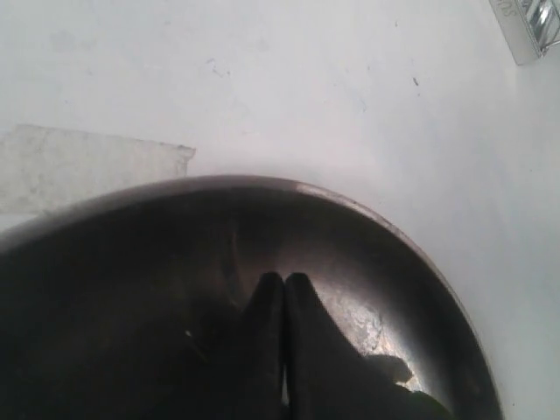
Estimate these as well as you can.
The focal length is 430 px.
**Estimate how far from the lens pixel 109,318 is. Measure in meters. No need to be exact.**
0.10 meters

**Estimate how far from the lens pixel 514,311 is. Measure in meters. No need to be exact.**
0.23 meters

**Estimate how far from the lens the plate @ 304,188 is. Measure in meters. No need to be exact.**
0.15 meters

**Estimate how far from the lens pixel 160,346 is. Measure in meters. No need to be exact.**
0.11 meters

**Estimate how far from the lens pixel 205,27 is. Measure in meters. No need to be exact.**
0.13 meters

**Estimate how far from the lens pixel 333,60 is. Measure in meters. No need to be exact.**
0.17 meters

